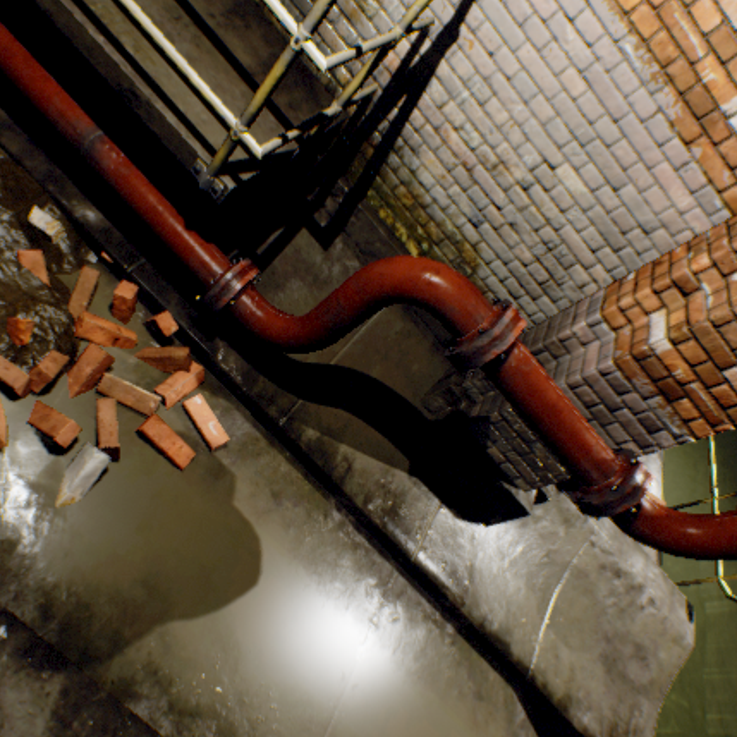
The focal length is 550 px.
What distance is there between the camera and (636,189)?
3.31 metres

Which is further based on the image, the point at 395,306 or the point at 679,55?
the point at 395,306

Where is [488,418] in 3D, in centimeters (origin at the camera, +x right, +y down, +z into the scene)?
(76, 34, 367)

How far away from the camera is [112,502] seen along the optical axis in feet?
8.32

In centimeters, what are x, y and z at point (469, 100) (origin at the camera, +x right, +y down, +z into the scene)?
(56, -151, 337)

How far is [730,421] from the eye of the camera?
3.11 metres

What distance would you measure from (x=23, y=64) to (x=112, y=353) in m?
1.47

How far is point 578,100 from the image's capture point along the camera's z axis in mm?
3182

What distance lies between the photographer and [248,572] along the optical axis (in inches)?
113

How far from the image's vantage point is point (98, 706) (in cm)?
202

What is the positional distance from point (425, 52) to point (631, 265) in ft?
5.67

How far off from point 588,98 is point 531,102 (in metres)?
0.28

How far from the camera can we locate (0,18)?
2720mm

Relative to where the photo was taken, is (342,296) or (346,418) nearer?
(342,296)

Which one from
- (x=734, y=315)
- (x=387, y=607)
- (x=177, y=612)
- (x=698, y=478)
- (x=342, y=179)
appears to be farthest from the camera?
(x=698, y=478)

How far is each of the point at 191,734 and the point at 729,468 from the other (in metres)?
21.4

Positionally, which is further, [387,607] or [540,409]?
[387,607]

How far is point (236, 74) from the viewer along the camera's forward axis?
3.04 meters

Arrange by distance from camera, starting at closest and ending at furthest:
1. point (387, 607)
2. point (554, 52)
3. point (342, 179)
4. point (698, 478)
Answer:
point (554, 52)
point (387, 607)
point (342, 179)
point (698, 478)

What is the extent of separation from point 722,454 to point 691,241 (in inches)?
791

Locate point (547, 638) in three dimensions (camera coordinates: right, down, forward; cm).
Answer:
(131, 202, 410)

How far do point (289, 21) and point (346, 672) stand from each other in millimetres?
3132

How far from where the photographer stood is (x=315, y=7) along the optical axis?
2048 mm
